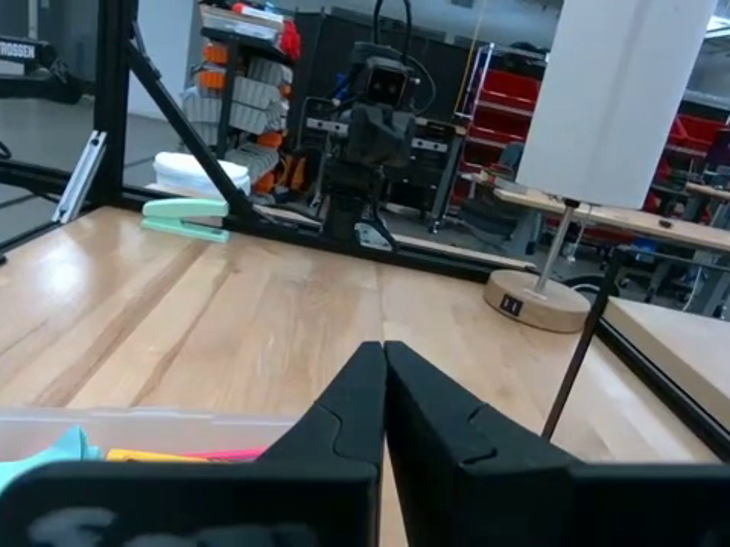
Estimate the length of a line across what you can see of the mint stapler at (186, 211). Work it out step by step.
Actual size ≈ 5.0 cm
Edge pixels: (185, 234), (187, 198)
Size in the image = √((187 - 185)² + (234 - 198)²) = 36 px
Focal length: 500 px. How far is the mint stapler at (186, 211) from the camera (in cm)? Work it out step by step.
Distance from the camera = focal length × actual size / size in the image = 500 × 5.0 / 36 = 69.4 cm
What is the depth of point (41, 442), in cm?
27.4
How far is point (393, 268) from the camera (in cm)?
74.3
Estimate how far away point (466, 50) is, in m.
3.809
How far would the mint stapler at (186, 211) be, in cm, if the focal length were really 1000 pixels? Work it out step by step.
Distance from the camera = focal length × actual size / size in the image = 1000 × 5.0 / 36 = 138.9 cm
